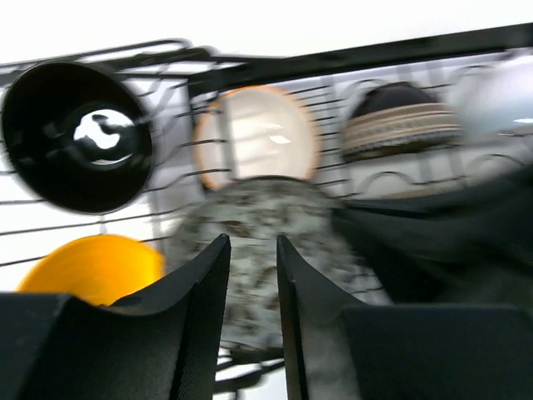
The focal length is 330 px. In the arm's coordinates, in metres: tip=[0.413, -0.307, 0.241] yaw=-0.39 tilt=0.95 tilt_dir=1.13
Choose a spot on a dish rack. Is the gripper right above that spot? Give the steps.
Dish rack: at (178, 77)
Spot straight below the gripper: (248, 235)
Error right in the image ≈ -0.067 m
Error up in the image ≈ 0.144 m
Image right, in the arm's axes = (cos(yaw), sin(yaw)) = (cos(-0.39), sin(-0.39)) = (0.925, -0.380)
Image up, in the arm's axes = (-sin(yaw), cos(yaw)) = (0.380, 0.925)
Move = error right × image right + error up × image up = -0.067 × (0.925, -0.380) + 0.144 × (0.380, 0.925) = (-0.007, 0.159) m
Target = tip + move = (0.413, -0.307) + (-0.007, 0.159) = (0.406, -0.148) m
Length of the move = √((-0.007)² + 0.159²) = 0.159 m
Lined up (within 0.02 m)? 0.159 ≥ 0.02, so no
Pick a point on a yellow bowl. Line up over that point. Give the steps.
Yellow bowl: at (101, 268)
Spot straight below the gripper: (248, 235)
Error right in the image ≈ -0.114 m
Error up in the image ≈ -0.028 m
Image right, in the arm's axes = (cos(yaw), sin(yaw)) = (cos(-0.39), sin(-0.39)) = (0.925, -0.380)
Image up, in the arm's axes = (-sin(yaw), cos(yaw)) = (0.380, 0.925)
Move = error right × image right + error up × image up = -0.114 × (0.925, -0.380) + (-0.028) × (0.380, 0.925) = (-0.116, 0.017) m
Target = tip + move = (0.413, -0.307) + (-0.116, 0.017) = (0.297, -0.290) m
Length of the move = √((-0.116)² + 0.017²) = 0.117 m
Lined up before moving (within 0.02 m)? 0.117 ≥ 0.02, so no
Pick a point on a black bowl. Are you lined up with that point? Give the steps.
Black bowl: at (77, 129)
Spot straight below the gripper: (248, 235)
Error right in the image ≈ -0.143 m
Error up in the image ≈ 0.084 m
Image right, in the arm's axes = (cos(yaw), sin(yaw)) = (cos(-0.39), sin(-0.39)) = (0.925, -0.380)
Image up, in the arm's axes = (-sin(yaw), cos(yaw)) = (0.380, 0.925)
Move = error right × image right + error up × image up = -0.143 × (0.925, -0.380) + 0.084 × (0.380, 0.925) = (-0.100, 0.132) m
Target = tip + move = (0.413, -0.307) + (-0.100, 0.132) = (0.313, -0.175) m
Length of the move = √((-0.100)² + 0.132²) = 0.166 m
Lined up (within 0.02 m)? 0.166 ≥ 0.02, so no
